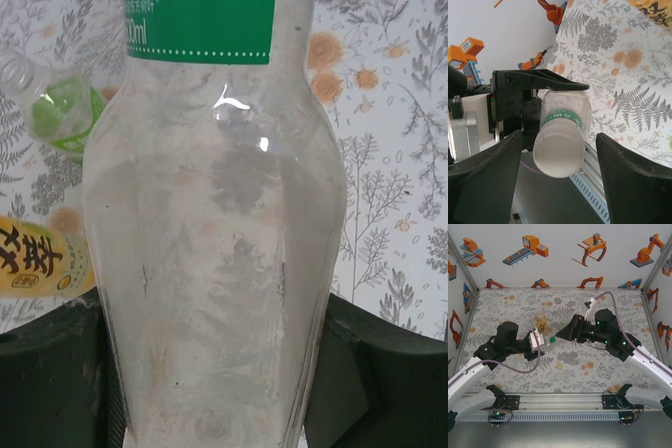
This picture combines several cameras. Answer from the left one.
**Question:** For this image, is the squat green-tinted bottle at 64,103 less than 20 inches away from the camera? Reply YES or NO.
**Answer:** YES

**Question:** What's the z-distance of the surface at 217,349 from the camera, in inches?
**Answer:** 3.2

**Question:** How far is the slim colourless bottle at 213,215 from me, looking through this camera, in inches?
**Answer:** 2.8

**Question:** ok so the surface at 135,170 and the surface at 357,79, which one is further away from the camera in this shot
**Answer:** surface at 357,79

